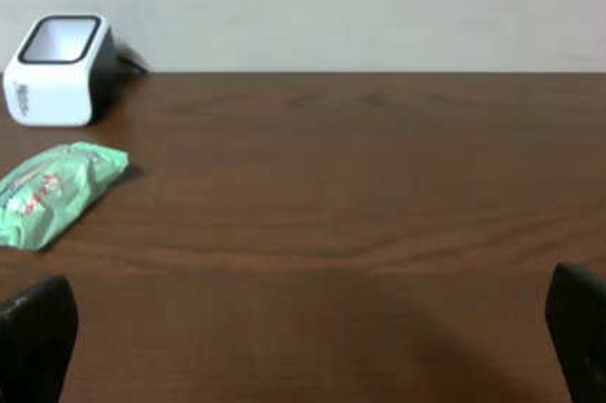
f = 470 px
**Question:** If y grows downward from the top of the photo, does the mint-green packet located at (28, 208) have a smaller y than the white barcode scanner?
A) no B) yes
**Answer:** A) no

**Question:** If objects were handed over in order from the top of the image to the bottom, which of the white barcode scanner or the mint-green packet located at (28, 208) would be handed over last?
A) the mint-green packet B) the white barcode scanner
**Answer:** A) the mint-green packet

